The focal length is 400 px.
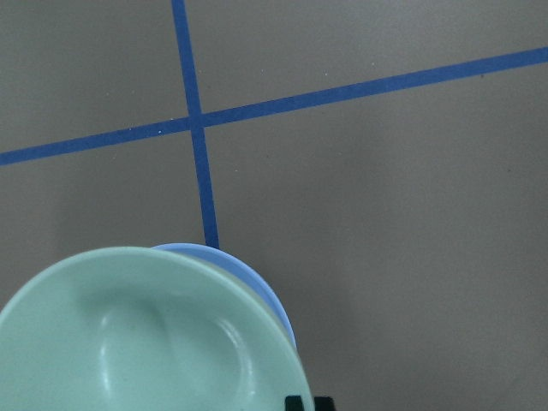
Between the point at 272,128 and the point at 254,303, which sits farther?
the point at 272,128

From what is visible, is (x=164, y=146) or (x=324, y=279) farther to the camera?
(x=164, y=146)

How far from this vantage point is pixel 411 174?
267 mm

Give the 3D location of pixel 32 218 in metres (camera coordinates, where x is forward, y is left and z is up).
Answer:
(0.308, 0.189, -0.011)

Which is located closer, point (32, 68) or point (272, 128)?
point (272, 128)

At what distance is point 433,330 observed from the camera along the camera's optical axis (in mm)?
262

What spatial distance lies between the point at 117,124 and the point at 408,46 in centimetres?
21.8

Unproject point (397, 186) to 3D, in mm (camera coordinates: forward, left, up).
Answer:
(268, -84, 12)

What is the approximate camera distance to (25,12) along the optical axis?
0.315 meters

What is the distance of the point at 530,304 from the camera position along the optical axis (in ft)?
0.831

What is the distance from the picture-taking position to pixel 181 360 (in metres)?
0.198

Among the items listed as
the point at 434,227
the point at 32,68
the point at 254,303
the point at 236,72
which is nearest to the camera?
the point at 254,303

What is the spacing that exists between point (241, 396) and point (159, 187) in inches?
6.33

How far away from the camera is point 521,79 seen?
0.848 feet

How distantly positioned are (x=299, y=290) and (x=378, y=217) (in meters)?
0.074

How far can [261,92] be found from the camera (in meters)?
0.284

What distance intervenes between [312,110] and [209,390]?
0.619ft

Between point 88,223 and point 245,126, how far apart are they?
0.460 ft

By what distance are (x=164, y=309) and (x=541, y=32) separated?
0.290 m

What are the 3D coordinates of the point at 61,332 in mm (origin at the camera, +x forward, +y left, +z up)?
(188, 102, -61)

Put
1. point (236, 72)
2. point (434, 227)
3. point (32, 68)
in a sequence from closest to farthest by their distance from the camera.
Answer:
point (434, 227) < point (236, 72) < point (32, 68)

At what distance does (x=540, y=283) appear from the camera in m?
0.253

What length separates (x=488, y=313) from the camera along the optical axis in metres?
0.257
